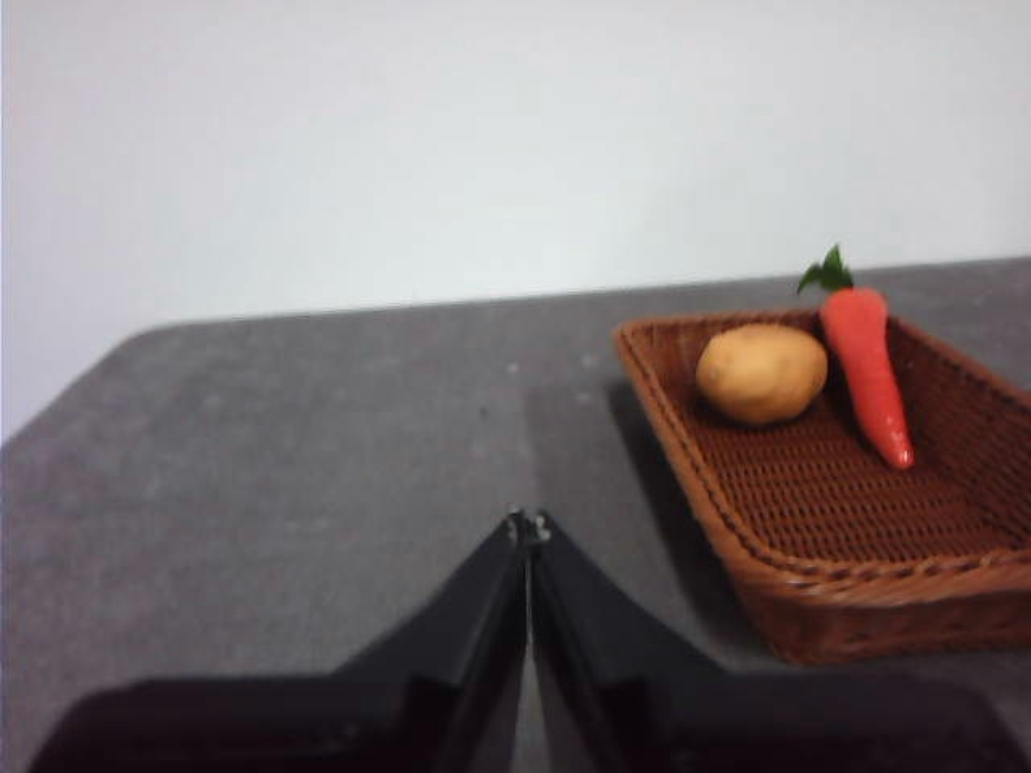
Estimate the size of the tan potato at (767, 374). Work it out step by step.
Physical size: about 7.8 cm
Edges: (696, 374), (825, 374)
Size in pixels = 825 - 696 = 129 px
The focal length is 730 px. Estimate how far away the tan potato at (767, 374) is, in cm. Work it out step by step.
Distance = focal length * physical size / size in pixels = 730 * 7.8 / 129 = 44.1 cm
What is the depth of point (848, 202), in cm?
79.3
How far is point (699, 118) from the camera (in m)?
0.734
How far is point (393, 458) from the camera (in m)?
0.472
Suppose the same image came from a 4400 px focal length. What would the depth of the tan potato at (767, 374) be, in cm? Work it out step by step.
Distance = focal length * physical size / size in pixels = 4400 * 7.8 / 129 = 266.0 cm
